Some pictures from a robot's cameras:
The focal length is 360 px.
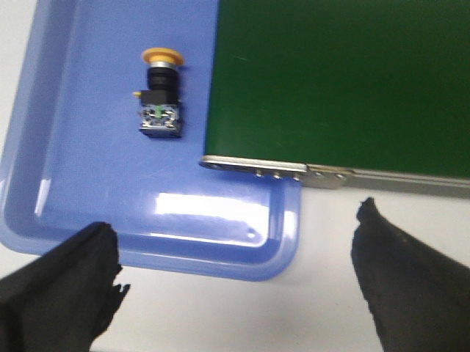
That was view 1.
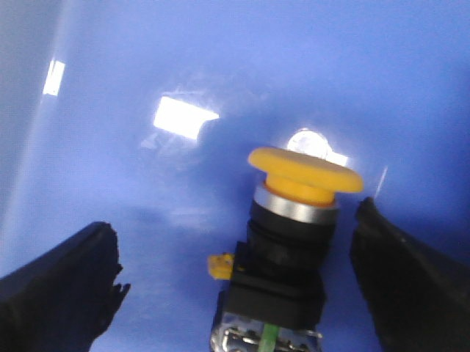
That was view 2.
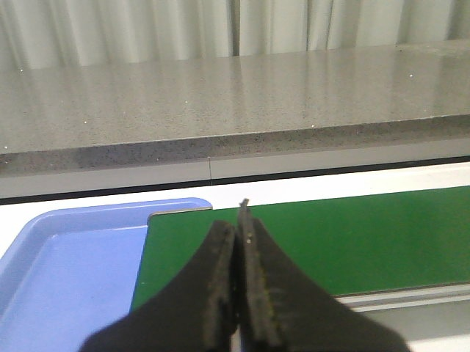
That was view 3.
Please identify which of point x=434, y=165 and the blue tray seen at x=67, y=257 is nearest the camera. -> the blue tray seen at x=67, y=257
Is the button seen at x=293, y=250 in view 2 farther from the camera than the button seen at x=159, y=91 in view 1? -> no
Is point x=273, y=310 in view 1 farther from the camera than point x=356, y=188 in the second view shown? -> yes
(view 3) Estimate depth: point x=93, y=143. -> about 0.573 metres
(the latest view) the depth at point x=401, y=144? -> about 0.620 metres
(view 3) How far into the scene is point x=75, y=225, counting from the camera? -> about 0.513 metres
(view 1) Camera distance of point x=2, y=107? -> about 0.349 metres
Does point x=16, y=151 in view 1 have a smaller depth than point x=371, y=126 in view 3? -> yes
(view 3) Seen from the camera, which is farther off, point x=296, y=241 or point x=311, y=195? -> point x=311, y=195
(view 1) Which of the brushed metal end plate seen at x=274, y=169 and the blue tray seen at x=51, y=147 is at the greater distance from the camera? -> the blue tray
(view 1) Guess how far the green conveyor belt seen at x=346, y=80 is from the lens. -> about 0.266 metres
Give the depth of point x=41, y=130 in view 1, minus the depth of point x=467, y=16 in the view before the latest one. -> 0.207 metres
